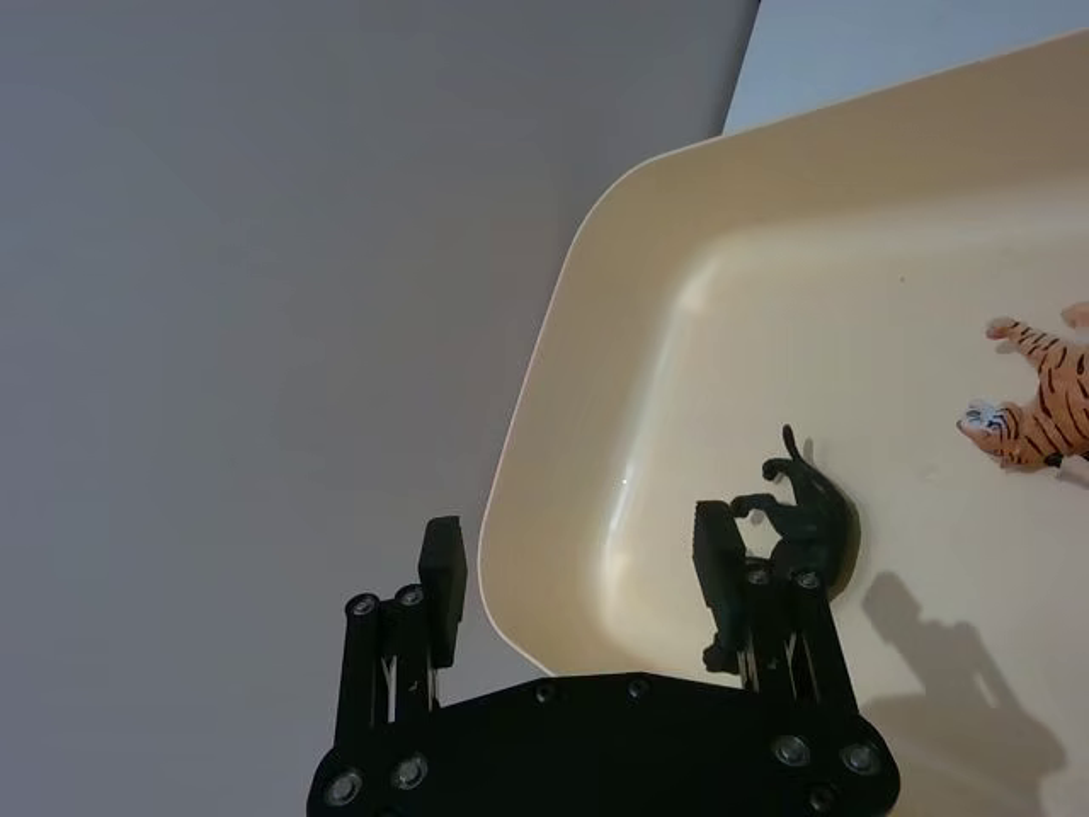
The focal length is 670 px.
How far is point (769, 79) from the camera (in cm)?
38.4
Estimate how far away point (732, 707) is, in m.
0.11
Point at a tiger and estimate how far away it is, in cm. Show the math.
Pixel: (1033, 434)
Opposite edges: (1014, 465), (1054, 335)
Size in pixels = sqrt((1054 - 1014)^2 + (465 - 335)^2) = 136 px
True size: about 4.9 cm
Depth = focal length * true size / size in pixels = 670 * 4.9 / 136 = 24.1 cm
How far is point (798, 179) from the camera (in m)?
0.29
